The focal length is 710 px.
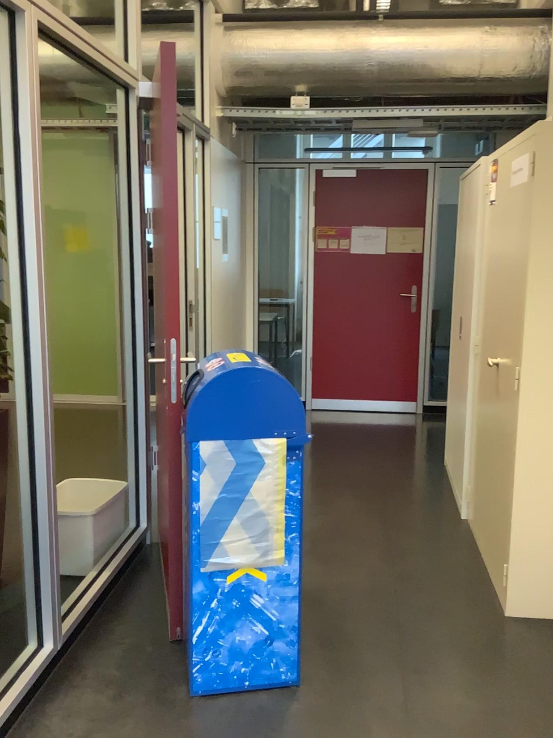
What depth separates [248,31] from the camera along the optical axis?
465 centimetres

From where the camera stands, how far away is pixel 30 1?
6.89ft

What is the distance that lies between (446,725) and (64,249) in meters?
2.34

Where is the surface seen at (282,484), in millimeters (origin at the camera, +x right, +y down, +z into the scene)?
(18, 362, 2250)

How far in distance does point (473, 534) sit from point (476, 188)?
63.9 inches

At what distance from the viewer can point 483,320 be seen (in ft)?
11.0

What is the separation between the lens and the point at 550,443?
2.69 m

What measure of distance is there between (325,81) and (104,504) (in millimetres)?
3099

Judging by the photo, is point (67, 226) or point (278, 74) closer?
point (67, 226)

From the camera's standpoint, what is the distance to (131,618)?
2.78 metres

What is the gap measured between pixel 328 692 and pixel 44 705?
90 cm

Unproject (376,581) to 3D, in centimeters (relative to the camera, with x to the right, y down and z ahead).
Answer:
(43, 92, 309)

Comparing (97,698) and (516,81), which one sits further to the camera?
(516,81)

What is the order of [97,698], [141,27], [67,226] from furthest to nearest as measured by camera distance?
[141,27]
[67,226]
[97,698]

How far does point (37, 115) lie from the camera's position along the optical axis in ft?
7.35

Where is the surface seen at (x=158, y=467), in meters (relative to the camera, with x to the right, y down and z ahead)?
(-0.56, 0.47, 3.39)

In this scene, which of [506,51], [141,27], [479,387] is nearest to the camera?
[479,387]

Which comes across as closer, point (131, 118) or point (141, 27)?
point (131, 118)

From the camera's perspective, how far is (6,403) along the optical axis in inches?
107

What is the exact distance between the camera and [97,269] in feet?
10.4

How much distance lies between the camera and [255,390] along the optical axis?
2208 millimetres

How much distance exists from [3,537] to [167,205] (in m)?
1.61

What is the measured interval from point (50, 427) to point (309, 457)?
2.56 meters
